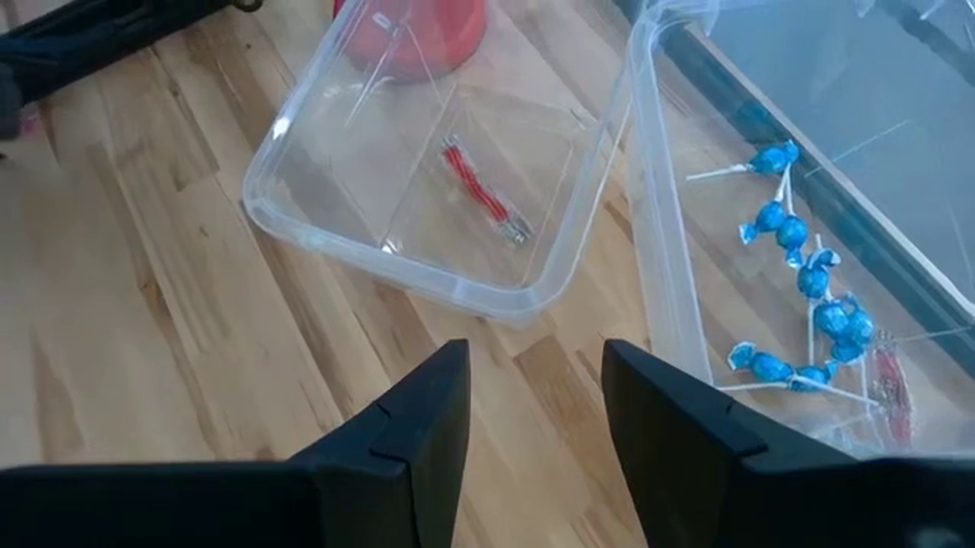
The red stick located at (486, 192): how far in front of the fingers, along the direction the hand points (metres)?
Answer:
0.329 metres forward.
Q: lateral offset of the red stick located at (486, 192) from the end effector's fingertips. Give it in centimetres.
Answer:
Something like 2.1 centimetres left.
